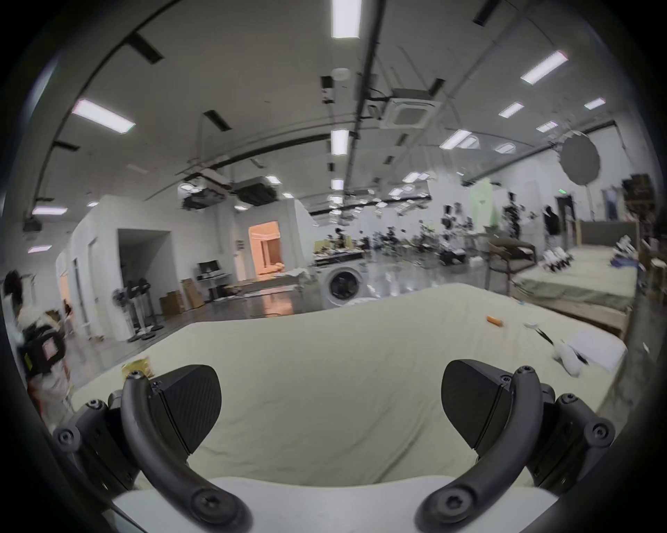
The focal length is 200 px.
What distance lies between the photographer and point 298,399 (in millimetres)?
446

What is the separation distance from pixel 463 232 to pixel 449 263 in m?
0.984

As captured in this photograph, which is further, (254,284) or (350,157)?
(350,157)

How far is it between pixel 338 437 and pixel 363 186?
9681 mm

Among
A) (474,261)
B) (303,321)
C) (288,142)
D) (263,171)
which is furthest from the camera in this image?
(263,171)

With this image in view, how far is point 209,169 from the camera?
12.675 feet

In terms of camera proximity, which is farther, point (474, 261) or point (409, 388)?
point (474, 261)

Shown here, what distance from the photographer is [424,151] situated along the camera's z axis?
631.9 centimetres

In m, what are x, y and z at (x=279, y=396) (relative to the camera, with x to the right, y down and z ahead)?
(-0.153, 0.362, 0.463)

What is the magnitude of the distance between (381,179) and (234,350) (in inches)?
387.44

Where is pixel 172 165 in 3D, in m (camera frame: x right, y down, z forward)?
(-6.122, -3.888, 5.187)

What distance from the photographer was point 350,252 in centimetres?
234.2

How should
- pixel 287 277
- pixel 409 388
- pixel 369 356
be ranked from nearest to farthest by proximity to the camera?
pixel 409 388
pixel 369 356
pixel 287 277

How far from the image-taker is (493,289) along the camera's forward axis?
2.272m

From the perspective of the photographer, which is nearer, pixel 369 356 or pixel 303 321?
pixel 369 356

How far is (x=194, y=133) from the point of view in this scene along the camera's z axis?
4234mm

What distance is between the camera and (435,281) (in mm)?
3414

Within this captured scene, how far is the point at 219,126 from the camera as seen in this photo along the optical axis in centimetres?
439.0

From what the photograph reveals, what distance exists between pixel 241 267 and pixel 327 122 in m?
6.038

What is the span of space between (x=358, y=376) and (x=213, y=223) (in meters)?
7.668

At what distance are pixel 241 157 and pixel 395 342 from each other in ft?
18.193

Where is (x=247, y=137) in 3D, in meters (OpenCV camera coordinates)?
(-2.968, -4.482, 5.465)

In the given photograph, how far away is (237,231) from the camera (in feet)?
22.267
